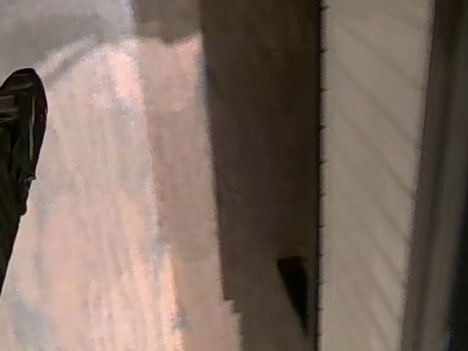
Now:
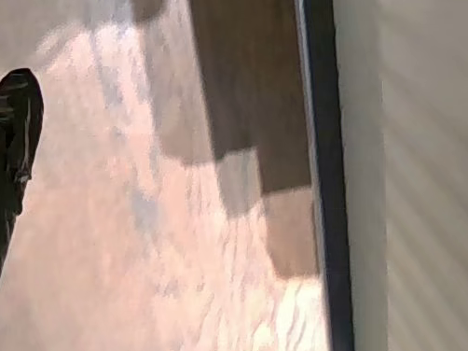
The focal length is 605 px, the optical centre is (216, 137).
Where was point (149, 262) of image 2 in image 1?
out of view
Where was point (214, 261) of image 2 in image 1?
out of view
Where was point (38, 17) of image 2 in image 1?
out of view
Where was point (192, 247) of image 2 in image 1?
out of view
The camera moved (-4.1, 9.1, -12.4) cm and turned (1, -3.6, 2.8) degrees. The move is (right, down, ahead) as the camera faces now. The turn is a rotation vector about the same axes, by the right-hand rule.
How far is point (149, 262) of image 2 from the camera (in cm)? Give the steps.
Same point in image 1: out of view, so can't triangulate
Depth: about 65.2 cm
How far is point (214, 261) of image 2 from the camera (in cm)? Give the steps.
Same point in image 1: out of view, so can't triangulate
Depth: about 66.2 cm
